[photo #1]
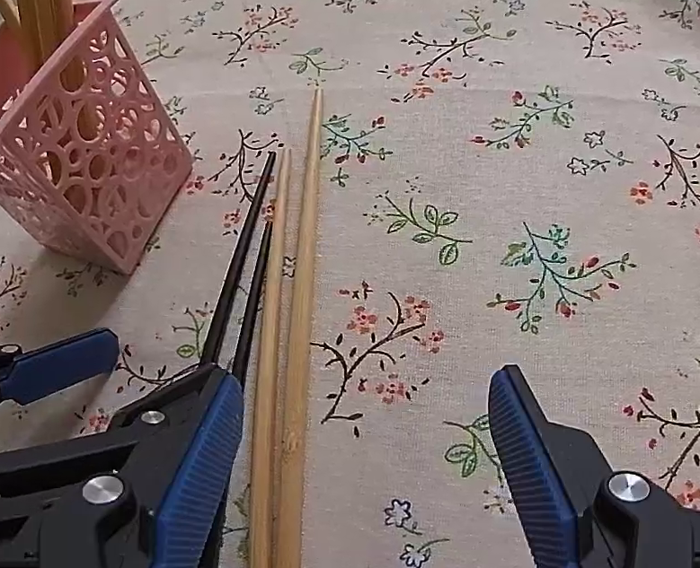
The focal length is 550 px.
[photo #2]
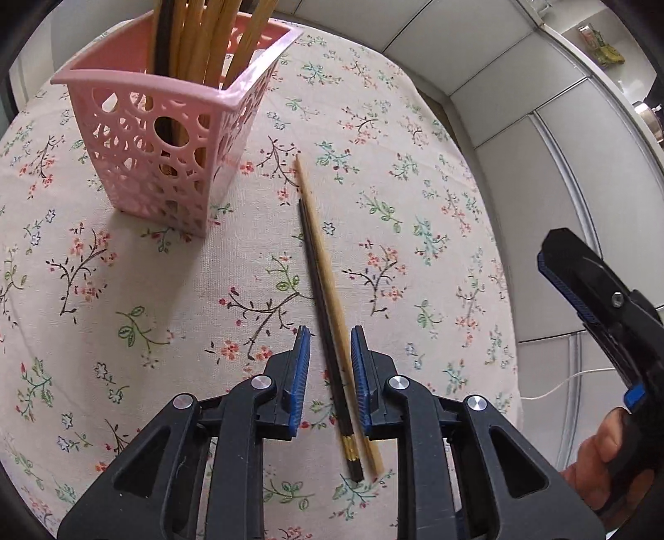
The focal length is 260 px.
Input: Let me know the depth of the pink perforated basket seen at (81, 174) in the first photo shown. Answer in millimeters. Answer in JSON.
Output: {"result_mm": 197}
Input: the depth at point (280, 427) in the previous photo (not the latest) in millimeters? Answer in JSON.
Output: {"result_mm": 191}
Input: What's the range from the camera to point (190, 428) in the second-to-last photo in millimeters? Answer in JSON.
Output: {"result_mm": 94}
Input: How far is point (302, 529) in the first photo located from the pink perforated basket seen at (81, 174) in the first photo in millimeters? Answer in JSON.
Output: {"result_mm": 155}
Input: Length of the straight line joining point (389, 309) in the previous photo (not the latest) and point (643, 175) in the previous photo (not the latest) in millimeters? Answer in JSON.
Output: {"result_mm": 123}
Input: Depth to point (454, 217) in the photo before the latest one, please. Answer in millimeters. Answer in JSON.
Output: {"result_mm": 218}
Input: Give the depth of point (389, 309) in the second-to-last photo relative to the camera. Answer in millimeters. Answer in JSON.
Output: {"result_mm": 205}
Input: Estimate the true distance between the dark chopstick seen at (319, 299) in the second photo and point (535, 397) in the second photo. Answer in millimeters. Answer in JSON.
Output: {"result_mm": 774}
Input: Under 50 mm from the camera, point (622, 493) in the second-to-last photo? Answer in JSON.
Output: {"result": false}
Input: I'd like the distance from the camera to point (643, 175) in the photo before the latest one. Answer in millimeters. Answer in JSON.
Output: {"result_mm": 209}
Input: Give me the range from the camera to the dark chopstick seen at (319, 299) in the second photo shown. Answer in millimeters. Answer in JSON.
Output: {"result_mm": 158}
